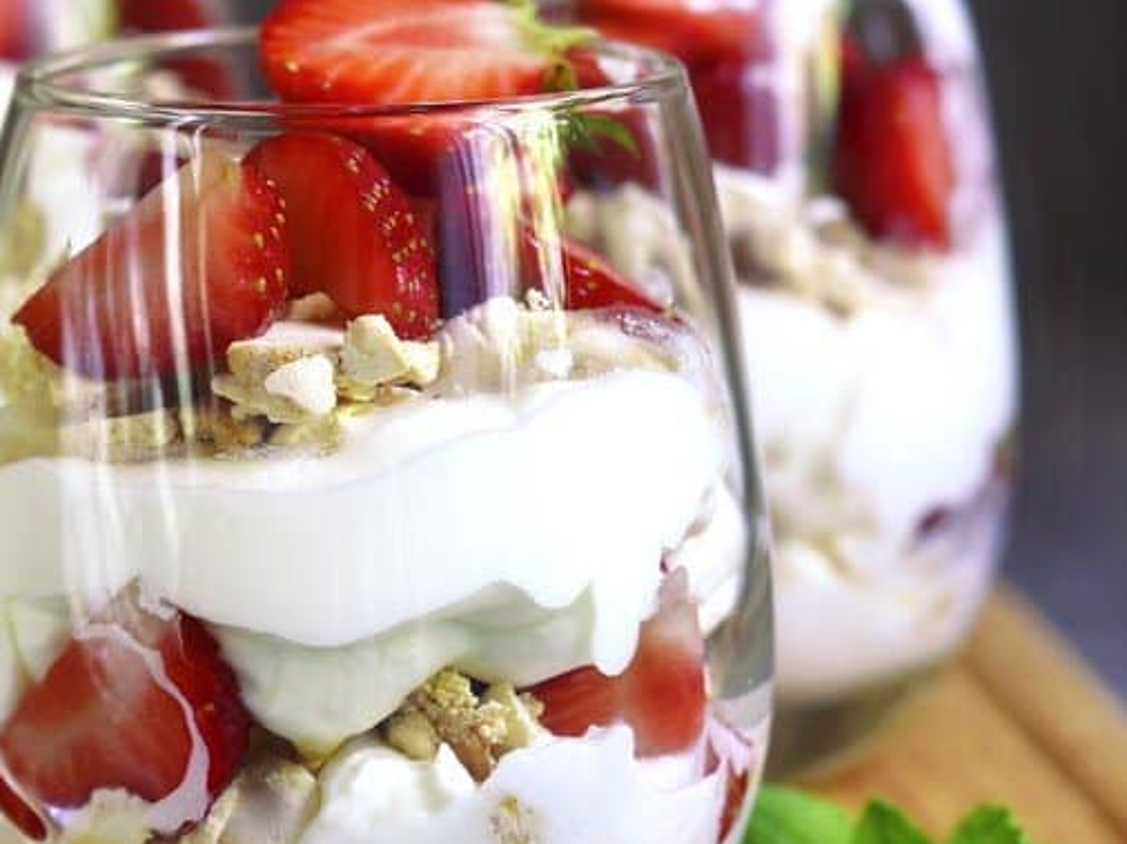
Q: What's the distance from my viewpoint to the sliced strawberry seen at 406,38?
A: 42.8 cm
